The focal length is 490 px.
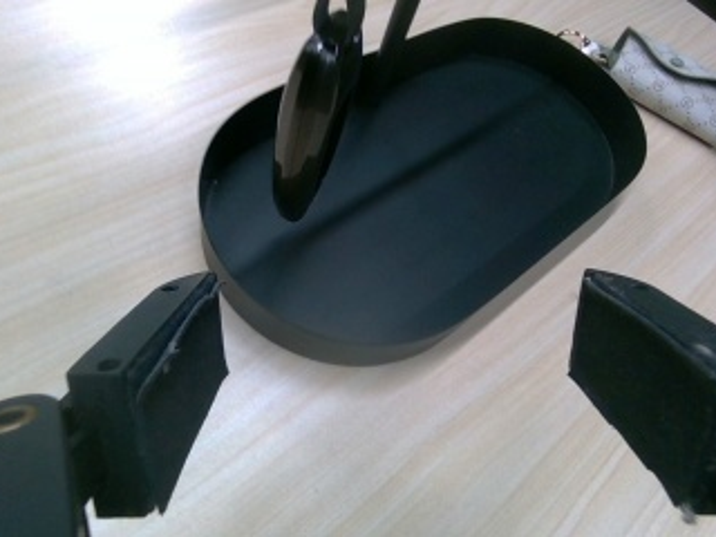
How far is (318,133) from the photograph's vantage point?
184mm

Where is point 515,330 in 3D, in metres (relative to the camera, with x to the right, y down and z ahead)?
(0.081, 0.032, 0.251)

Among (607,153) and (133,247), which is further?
(607,153)

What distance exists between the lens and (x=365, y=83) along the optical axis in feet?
0.955

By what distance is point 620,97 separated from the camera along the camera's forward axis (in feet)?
1.071

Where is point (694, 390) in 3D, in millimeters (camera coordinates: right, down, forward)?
(47, 17, 68)

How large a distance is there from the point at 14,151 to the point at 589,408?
1.015ft

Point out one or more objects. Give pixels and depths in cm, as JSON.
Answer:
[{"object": "black key fob", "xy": [309, 106], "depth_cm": 17.8}, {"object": "black oval tray", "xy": [569, 101], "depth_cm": 35.0}, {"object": "grey patterned key pouch", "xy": [679, 70], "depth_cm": 35.9}]

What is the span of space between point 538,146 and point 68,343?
0.952 feet

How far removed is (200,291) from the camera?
9.0 cm

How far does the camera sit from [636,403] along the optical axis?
3.20 inches

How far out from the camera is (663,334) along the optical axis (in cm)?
7.5

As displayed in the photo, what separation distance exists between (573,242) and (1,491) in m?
0.293

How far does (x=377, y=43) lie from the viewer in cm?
33.6

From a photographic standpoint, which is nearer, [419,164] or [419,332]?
[419,332]

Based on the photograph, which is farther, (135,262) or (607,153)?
(607,153)

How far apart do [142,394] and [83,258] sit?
0.178m

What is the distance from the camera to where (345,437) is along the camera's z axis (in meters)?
0.205
